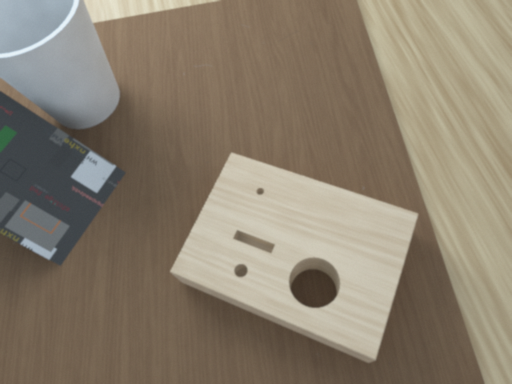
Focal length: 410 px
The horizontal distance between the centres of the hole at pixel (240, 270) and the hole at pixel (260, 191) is 2 inches.
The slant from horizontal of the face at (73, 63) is 82°.
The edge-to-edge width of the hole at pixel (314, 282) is 1 inch.
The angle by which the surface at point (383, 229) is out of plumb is 90°.
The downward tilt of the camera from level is 64°.
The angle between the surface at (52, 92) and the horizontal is 82°.
